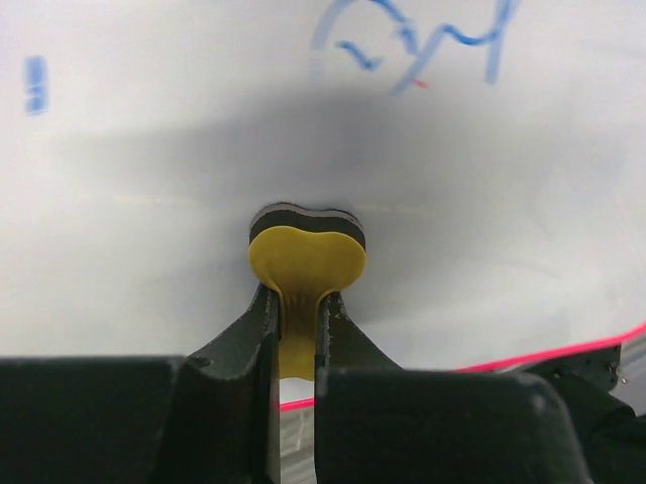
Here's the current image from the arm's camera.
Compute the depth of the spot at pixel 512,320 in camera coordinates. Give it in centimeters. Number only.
19.3
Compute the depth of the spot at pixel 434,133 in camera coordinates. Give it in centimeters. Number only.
14.2
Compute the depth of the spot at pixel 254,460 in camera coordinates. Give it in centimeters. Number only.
6.2
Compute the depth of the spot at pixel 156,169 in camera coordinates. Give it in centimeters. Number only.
12.5
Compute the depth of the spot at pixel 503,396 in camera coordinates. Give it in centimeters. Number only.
3.3
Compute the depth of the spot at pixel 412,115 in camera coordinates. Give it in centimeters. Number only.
13.7
